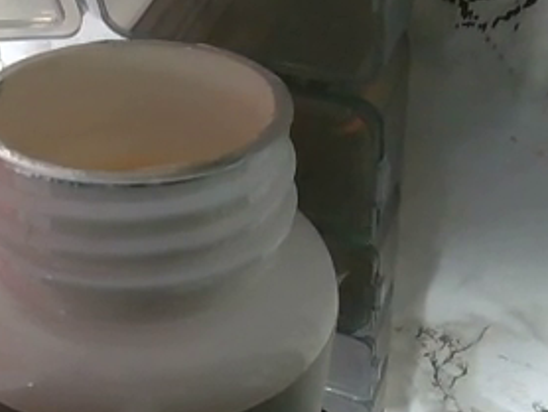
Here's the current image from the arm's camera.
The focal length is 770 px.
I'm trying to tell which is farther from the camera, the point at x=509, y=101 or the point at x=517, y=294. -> the point at x=517, y=294
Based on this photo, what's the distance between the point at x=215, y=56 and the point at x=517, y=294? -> 3.3 inches
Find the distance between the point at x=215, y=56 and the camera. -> 3.7 inches
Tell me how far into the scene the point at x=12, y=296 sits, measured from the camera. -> 3.2 inches
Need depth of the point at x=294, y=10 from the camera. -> 3.9 inches
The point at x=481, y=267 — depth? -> 5.8 inches
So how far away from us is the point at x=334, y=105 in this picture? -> 3.9 inches
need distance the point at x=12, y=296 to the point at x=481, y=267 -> 3.7 inches
